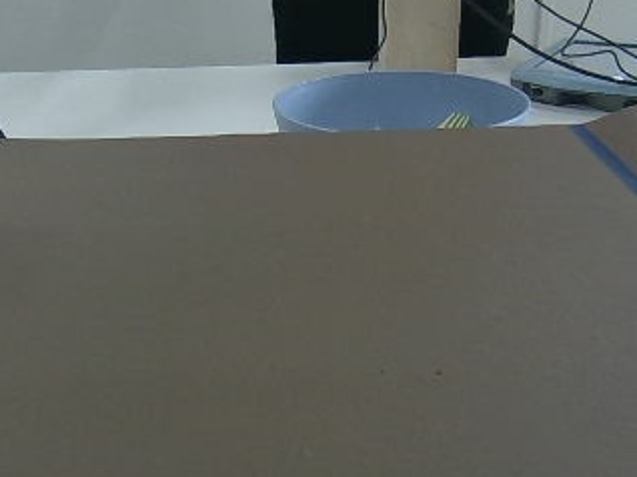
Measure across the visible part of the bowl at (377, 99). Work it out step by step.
Actual span: about 19.8 cm
Edge pixels: (273, 103), (525, 96)
Apparent span = sqrt((525 - 273)^2 + (103 - 96)^2) = 252 px
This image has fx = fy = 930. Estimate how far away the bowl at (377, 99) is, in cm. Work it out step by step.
Depth = focal length * actual span / apparent span = 930 * 19.8 / 252 = 73.1 cm
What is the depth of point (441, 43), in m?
1.169
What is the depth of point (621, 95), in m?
0.992
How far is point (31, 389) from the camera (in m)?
0.352
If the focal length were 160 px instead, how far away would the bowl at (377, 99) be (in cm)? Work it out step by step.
Depth = focal length * actual span / apparent span = 160 * 19.8 / 252 = 12.6 cm
